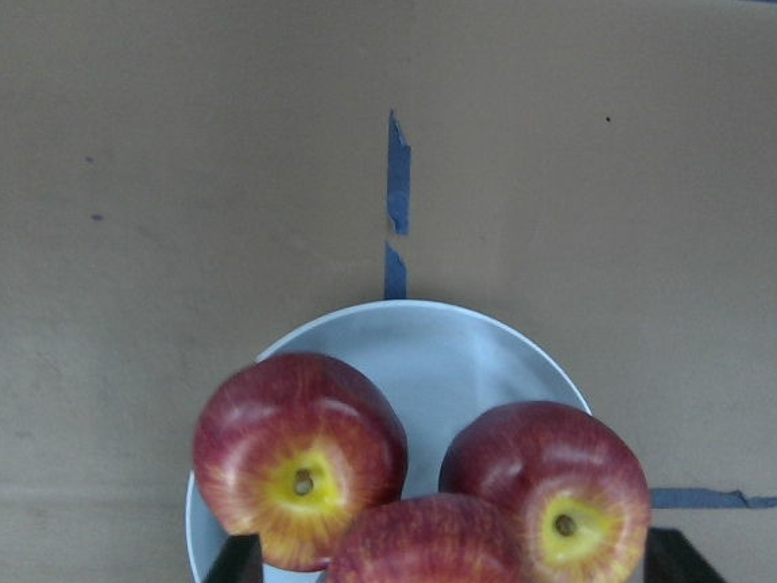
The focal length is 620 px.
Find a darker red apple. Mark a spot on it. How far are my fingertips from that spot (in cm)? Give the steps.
Where the fingertips would meet: pixel (451, 548), depth ≈ 16.0 cm
Darker red apple: pixel (425, 568), depth ≈ 16.0 cm
Forward = object depth - fingertip depth = 16.0 - 16.0 = 0.0 cm
Right of the fingertips ≈ -0.7 cm
Down from the fingertips ≈ 0.5 cm
Straight-line distance = √(forward² + right² + down²) = √(0.0² + (-0.7)² + 0.5²) = 0.9 cm
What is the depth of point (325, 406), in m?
0.206
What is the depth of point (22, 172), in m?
0.256
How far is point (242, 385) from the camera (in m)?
0.214
